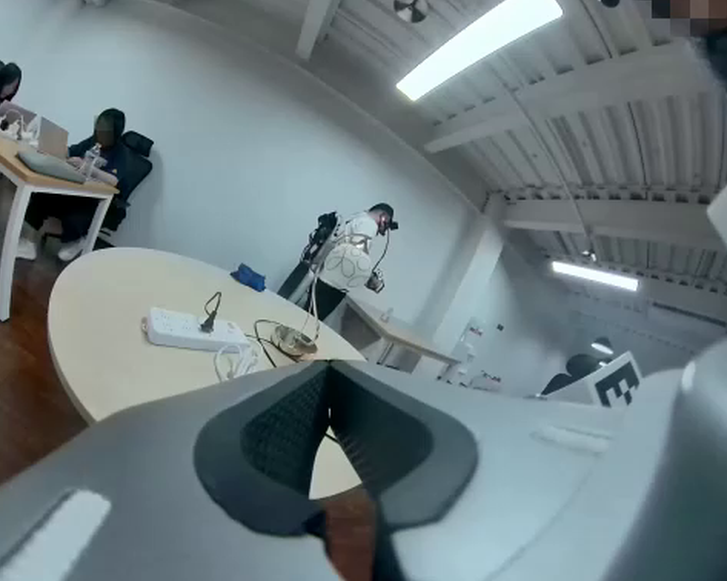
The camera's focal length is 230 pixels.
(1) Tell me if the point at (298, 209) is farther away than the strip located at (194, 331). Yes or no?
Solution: yes
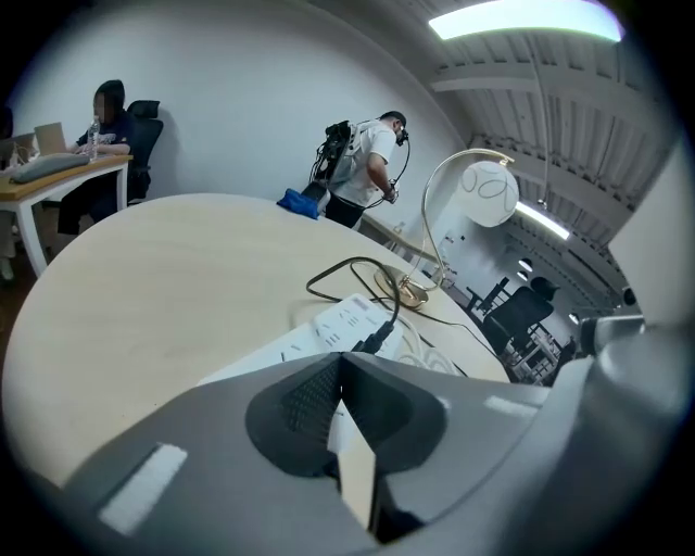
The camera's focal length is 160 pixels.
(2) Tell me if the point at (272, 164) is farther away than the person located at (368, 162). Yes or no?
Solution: yes
